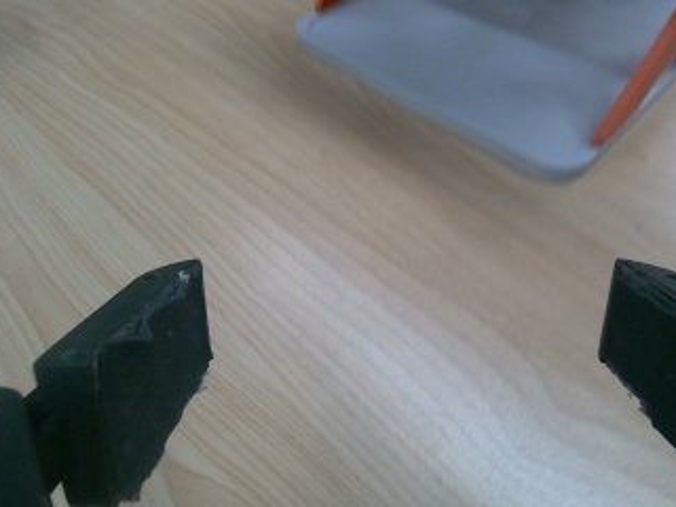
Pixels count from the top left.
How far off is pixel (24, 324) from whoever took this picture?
236 millimeters from the camera.
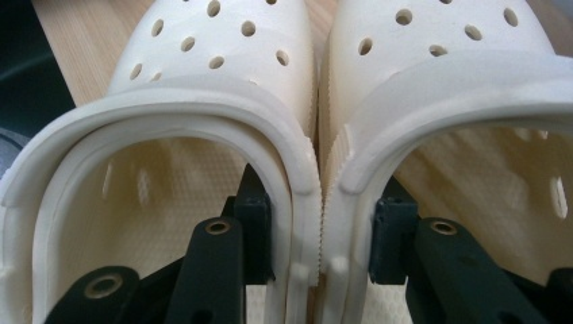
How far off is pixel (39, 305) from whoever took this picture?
90 millimeters from the camera.
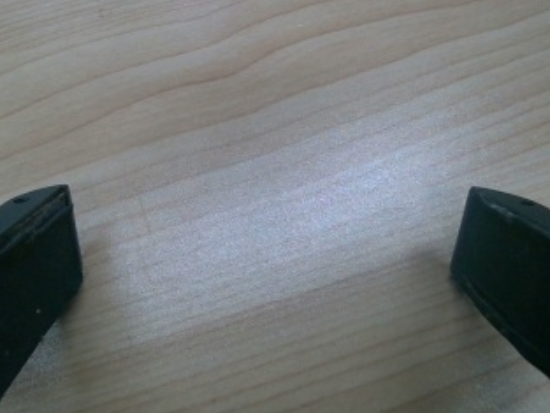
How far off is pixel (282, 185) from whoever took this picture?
110 millimeters from the camera.
